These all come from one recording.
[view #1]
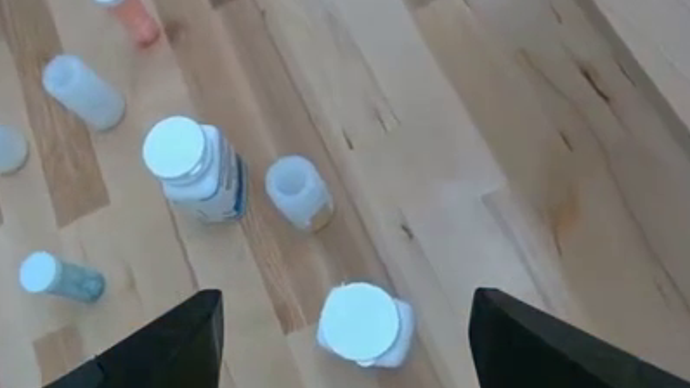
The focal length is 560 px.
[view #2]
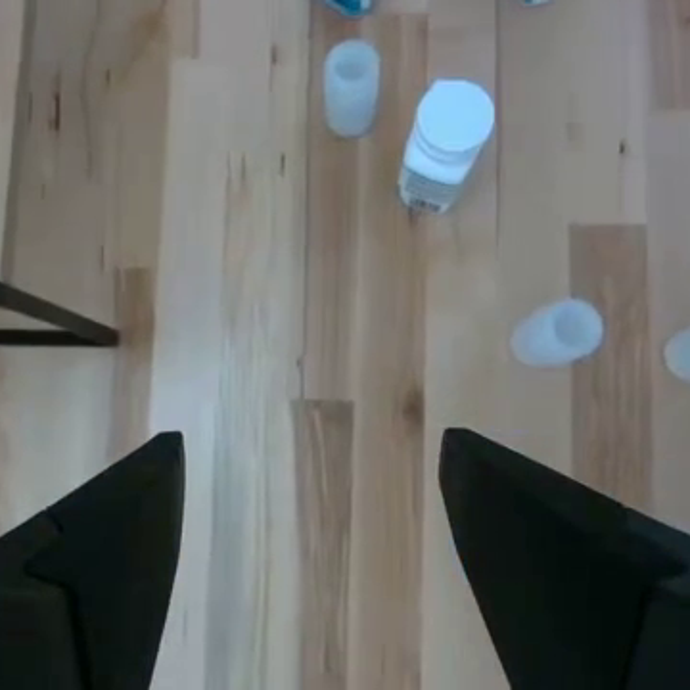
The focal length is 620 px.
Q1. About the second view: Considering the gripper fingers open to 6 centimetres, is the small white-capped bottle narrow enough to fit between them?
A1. yep

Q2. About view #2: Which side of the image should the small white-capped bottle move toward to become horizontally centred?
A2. left

